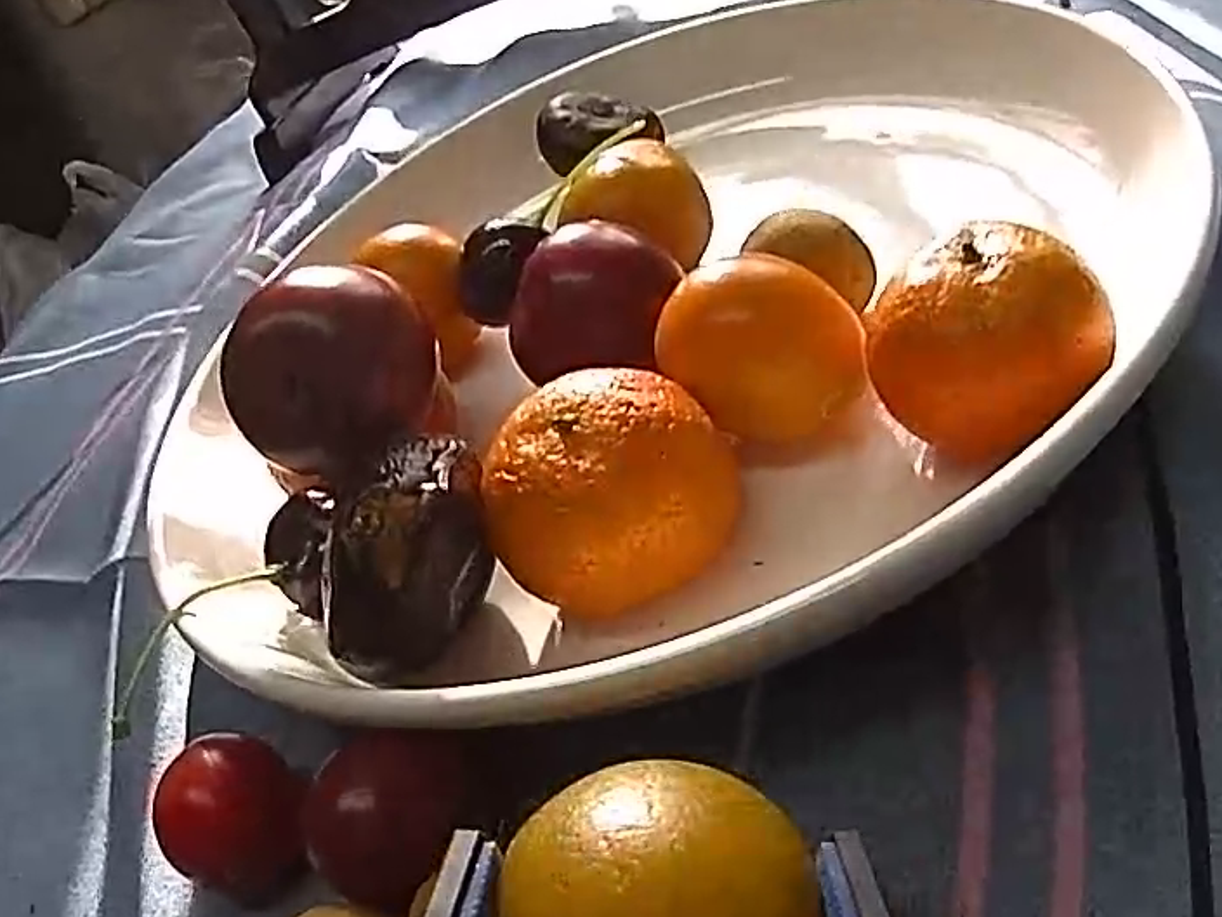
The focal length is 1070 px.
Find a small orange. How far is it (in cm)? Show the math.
Pixel: (611, 487)
Endpoints: (510, 572), (702, 409)
Apparent span = √((702 - 510)² + (572 - 409)²) = 252 px
True span ≈ 4.2 cm
Depth = focal length · true span / apparent span = 1070 · 4.2 / 252 = 17.8 cm
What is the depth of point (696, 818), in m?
0.12
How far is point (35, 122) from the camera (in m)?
1.35
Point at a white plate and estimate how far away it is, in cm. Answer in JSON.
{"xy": [900, 110], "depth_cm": 26.9}
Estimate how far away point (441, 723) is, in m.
0.16
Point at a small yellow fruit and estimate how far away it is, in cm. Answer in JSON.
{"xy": [658, 895], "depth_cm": 11.2}
